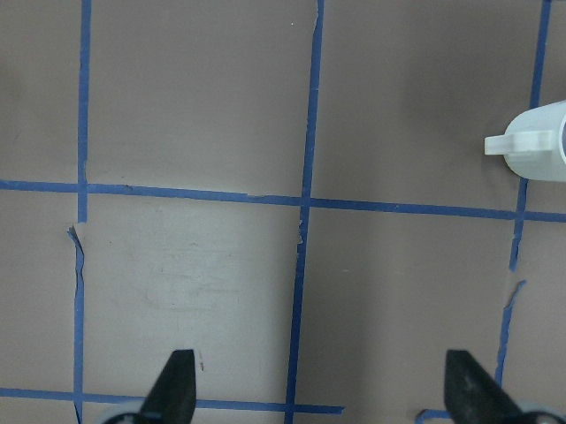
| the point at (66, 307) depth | 462mm. |
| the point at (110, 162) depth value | 444mm. |
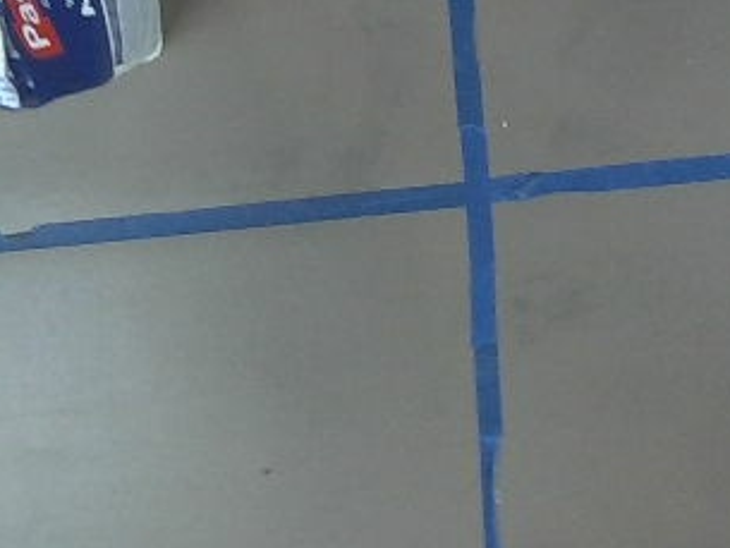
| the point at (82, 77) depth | 283mm. |
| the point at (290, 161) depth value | 429mm. |
